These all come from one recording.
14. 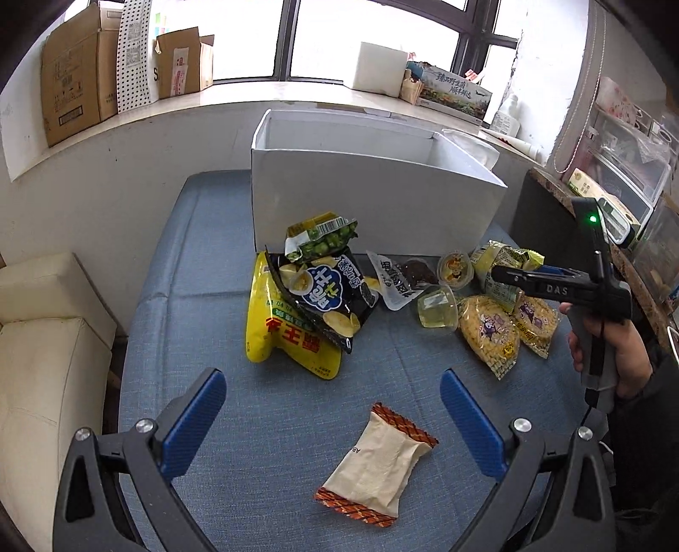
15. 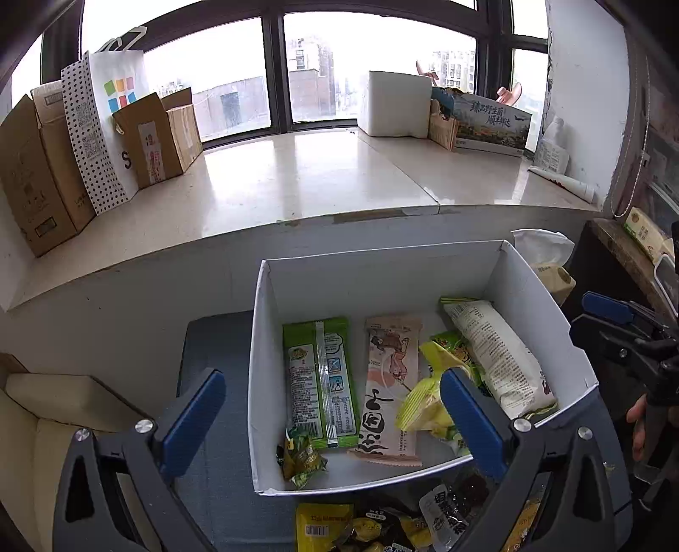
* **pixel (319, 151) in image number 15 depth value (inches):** 18.8
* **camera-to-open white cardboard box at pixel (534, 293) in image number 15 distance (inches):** 8.9
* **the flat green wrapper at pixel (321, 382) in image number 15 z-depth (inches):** 10.4
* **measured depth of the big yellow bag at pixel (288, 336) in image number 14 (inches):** 7.5
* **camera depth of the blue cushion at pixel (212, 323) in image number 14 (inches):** 8.4
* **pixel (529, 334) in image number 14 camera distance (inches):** 9.4
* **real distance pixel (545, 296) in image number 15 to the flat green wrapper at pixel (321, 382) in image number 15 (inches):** 10.2
